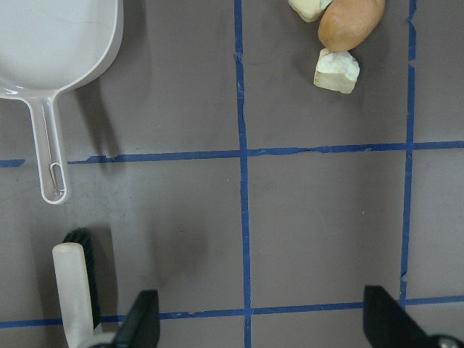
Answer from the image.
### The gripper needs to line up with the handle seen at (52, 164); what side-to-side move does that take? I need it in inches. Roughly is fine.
left by 9 in

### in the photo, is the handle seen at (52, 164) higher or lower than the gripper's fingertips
higher

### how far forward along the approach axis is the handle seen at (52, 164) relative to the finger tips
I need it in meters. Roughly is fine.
0.24 m

